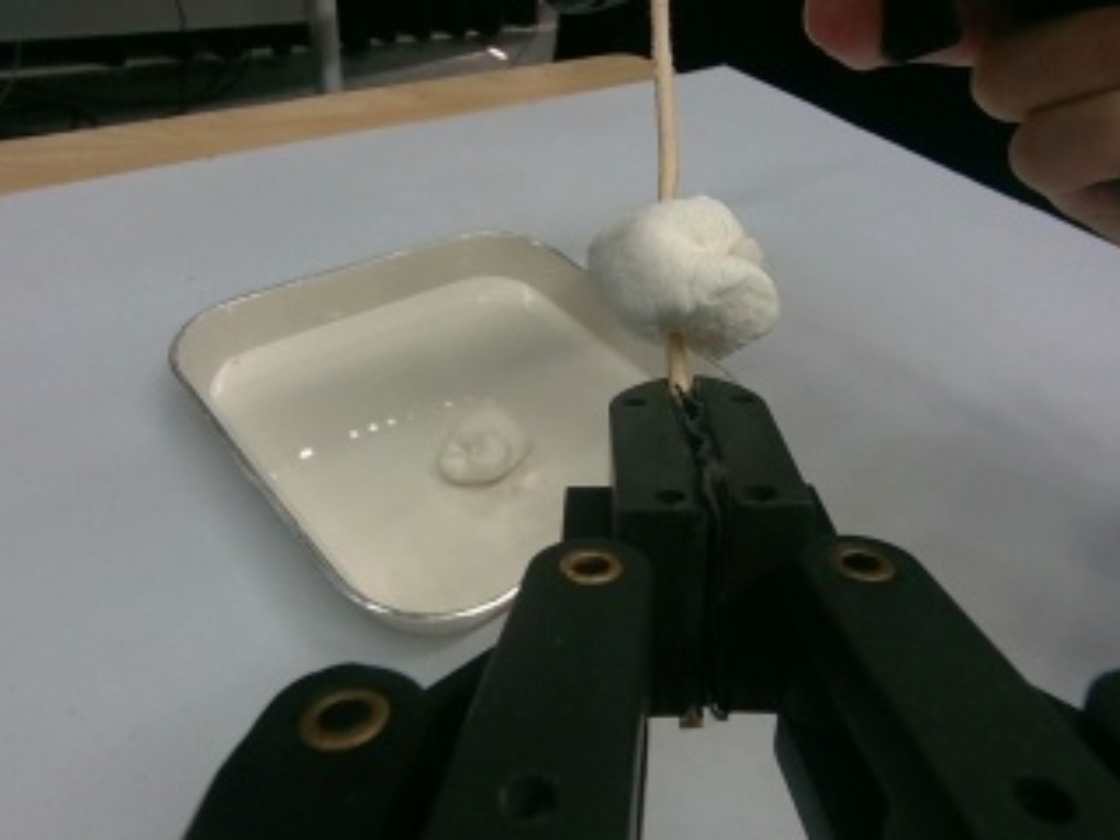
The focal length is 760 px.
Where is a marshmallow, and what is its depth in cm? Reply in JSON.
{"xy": [684, 281], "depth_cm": 11.6}
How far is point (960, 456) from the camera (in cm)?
28.7
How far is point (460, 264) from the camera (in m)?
0.31
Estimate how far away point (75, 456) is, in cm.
22.3
